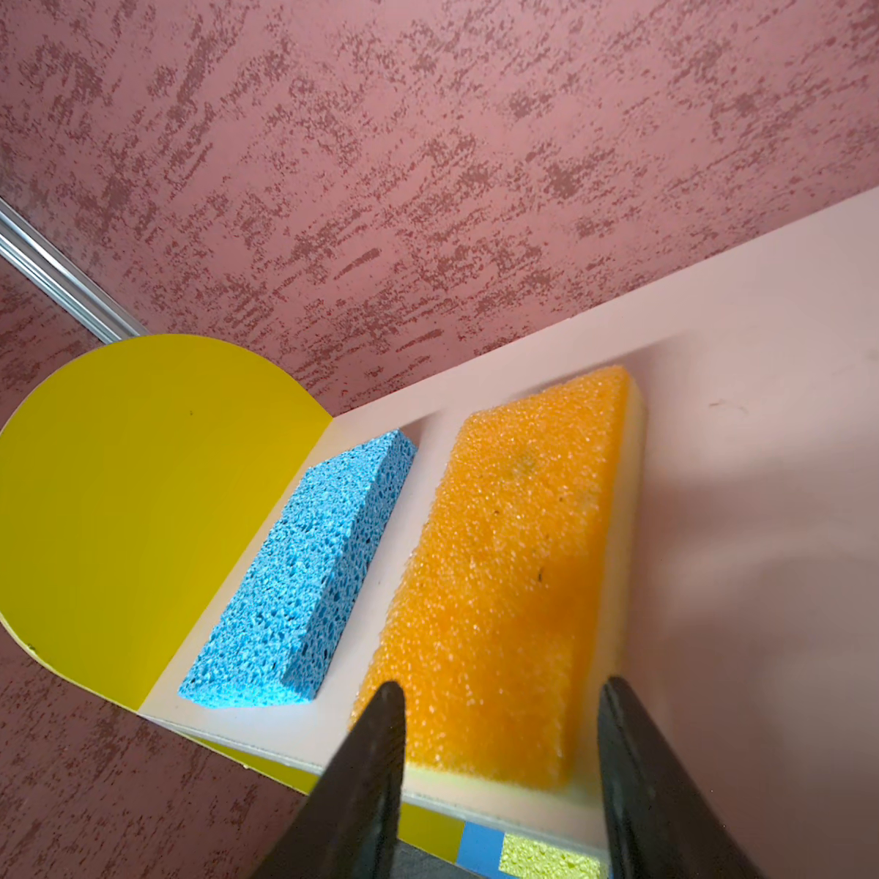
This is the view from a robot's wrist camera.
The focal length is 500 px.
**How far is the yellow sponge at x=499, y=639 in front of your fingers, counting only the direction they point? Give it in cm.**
The yellow sponge at x=499, y=639: 2.3 cm.

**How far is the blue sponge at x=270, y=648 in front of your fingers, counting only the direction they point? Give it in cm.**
The blue sponge at x=270, y=648: 6.9 cm.

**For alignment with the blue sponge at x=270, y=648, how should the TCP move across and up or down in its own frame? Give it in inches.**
Shift 3.2 in to the left and 2.5 in down.

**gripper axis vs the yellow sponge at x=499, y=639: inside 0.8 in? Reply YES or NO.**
YES

